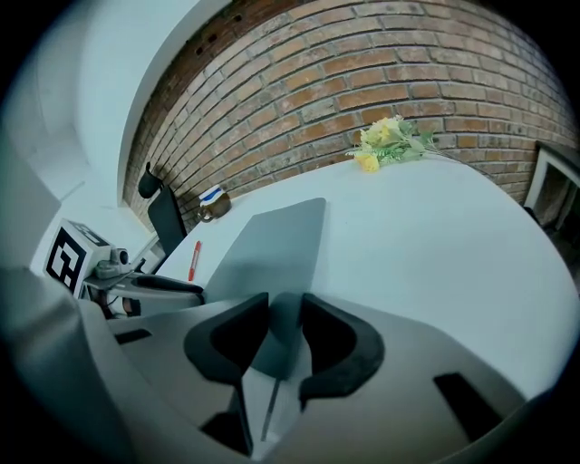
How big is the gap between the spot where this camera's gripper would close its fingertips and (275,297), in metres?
0.014

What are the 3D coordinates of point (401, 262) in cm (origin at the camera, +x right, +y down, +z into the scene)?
(10.3, 3.0, 10.0)

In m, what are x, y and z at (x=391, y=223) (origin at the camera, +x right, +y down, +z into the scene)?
(0.120, -0.006, 0.136)

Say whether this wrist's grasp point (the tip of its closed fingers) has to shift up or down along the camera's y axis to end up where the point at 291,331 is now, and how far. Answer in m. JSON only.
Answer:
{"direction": "down", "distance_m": 0.032}

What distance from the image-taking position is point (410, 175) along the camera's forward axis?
18.0 centimetres

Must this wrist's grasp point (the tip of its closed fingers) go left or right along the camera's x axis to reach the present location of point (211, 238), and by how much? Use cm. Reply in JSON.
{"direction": "left", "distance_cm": 18.4}

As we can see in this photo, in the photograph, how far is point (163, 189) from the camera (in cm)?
65.4

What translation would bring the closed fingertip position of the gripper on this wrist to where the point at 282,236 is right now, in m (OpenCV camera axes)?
(0.001, -0.043, 0.058)

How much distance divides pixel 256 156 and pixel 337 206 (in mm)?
454

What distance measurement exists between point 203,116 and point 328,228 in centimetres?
68.2

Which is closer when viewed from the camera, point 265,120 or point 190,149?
point 265,120

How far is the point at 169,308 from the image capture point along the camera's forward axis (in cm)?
10.5

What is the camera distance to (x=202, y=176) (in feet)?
2.137

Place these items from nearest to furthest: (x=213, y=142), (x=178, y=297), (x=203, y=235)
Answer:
1. (x=178, y=297)
2. (x=203, y=235)
3. (x=213, y=142)

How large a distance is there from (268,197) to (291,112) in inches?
12.09

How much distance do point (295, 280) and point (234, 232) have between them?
210mm

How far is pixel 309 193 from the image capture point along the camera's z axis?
0.908ft

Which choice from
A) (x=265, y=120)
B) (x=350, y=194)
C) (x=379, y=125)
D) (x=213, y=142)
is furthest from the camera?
(x=213, y=142)

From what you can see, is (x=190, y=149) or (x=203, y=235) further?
(x=190, y=149)

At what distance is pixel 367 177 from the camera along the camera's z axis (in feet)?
0.759

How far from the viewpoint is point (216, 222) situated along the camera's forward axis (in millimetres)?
400

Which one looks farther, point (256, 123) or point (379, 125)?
point (256, 123)

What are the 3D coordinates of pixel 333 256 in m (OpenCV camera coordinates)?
(0.050, 0.030, 0.140)

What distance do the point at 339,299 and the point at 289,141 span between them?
0.507 meters

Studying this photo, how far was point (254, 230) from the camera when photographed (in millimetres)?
208

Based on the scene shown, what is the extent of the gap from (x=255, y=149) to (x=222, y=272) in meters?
0.502

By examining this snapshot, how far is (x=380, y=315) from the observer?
0.296ft
